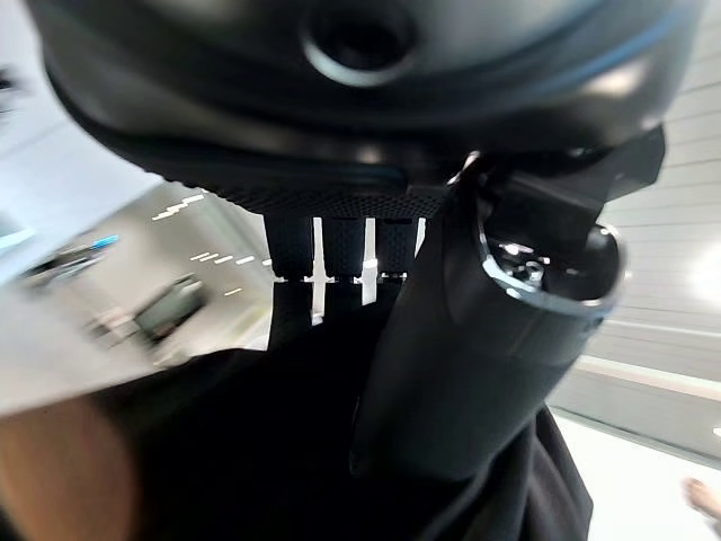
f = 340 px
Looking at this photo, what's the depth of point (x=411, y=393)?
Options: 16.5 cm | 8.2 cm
8.2 cm
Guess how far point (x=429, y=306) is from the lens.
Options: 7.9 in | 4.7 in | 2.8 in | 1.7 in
2.8 in
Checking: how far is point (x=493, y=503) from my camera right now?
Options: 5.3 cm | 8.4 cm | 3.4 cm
8.4 cm
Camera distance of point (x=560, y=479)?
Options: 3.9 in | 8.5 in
3.9 in
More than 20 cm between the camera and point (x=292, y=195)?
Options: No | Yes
No
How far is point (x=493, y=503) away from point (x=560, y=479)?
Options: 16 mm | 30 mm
30 mm
